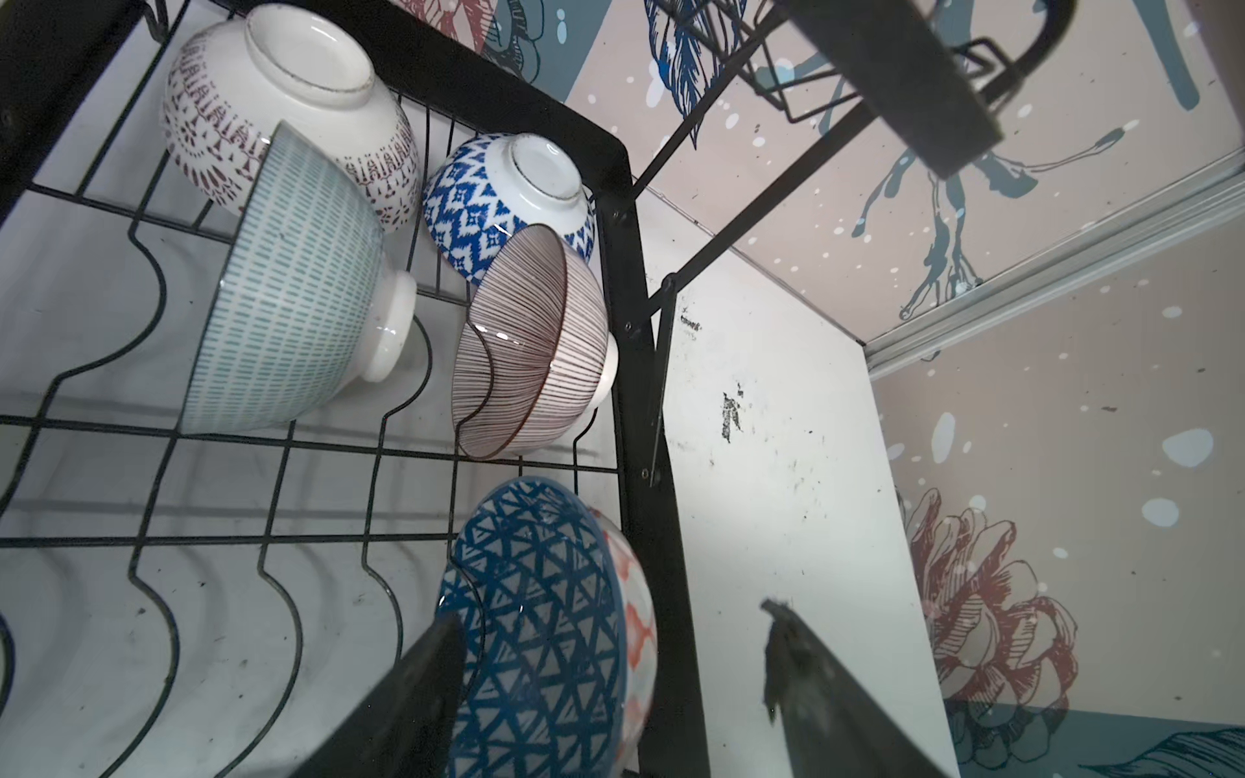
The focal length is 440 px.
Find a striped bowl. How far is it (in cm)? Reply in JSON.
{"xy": [529, 368], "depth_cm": 26.4}
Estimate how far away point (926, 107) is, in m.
0.117
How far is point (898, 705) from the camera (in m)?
0.387
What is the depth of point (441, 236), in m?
0.259
